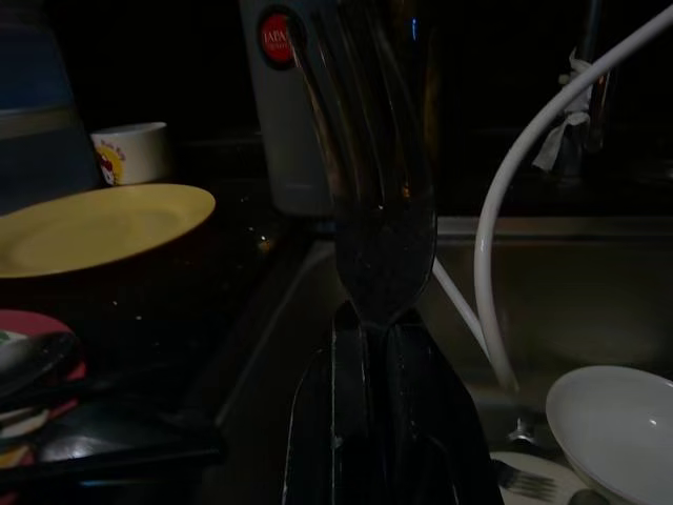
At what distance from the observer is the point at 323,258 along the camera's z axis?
39.6cm

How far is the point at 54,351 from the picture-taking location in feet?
0.67

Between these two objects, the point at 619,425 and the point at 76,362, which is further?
the point at 619,425

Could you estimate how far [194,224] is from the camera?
14.47 inches

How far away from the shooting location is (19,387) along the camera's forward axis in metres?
0.19

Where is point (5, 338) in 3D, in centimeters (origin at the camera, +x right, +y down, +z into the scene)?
(-17.7, 5.1, 22.7)

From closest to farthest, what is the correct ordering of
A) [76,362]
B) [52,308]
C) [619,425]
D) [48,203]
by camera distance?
[76,362] → [52,308] → [619,425] → [48,203]

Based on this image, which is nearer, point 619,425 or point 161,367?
point 161,367

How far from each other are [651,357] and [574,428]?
0.10 m

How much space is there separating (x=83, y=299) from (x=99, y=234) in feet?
0.47

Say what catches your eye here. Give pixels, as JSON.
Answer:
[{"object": "fork", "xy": [370, 158]}]

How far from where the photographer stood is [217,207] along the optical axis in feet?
1.49

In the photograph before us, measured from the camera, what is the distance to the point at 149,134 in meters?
0.48

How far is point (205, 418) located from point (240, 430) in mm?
76

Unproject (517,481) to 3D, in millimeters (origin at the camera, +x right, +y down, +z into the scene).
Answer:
(152, 199, 352)

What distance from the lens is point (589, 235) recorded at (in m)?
0.38

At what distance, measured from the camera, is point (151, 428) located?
159 millimetres

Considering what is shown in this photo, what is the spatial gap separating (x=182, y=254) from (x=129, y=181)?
18.8 centimetres
